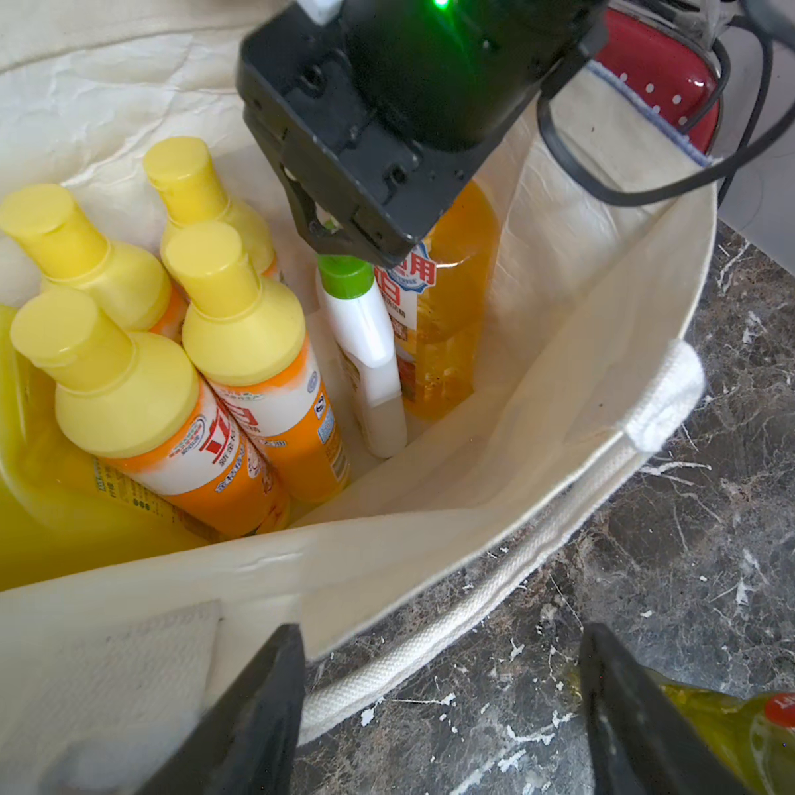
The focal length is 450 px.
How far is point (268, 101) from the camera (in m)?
0.118
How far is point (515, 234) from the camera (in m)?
0.264
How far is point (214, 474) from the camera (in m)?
0.231
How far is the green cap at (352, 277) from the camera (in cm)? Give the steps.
Real span ≈ 2.9 cm
Edges: (320, 277), (373, 277)
Span in the image = 373 − 320 = 53 px
Distance from the camera = focal length × real span ÷ span in the image = 450 × 2.9 ÷ 53 = 24.6 cm
